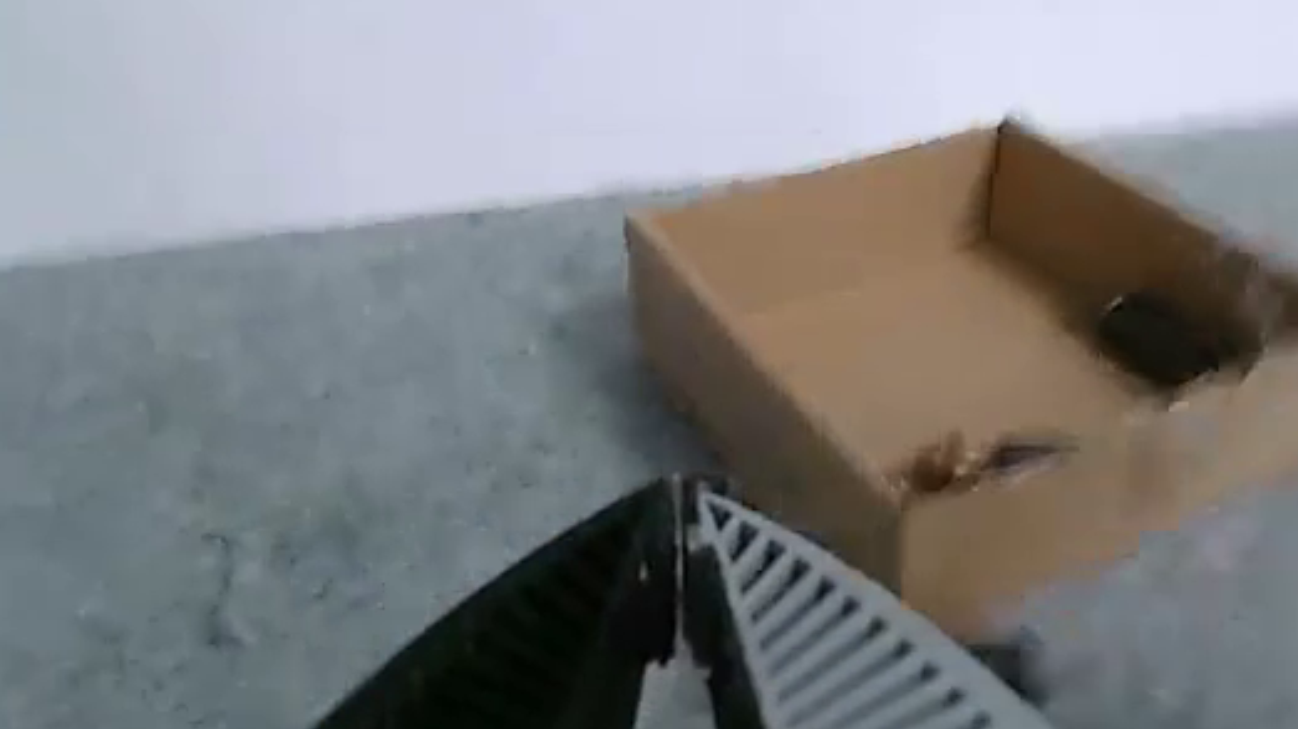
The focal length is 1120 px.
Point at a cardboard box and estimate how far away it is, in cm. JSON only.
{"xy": [859, 313], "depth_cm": 37.9}
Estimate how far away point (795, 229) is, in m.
0.377
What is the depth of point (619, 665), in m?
0.107
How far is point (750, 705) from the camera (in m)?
0.098
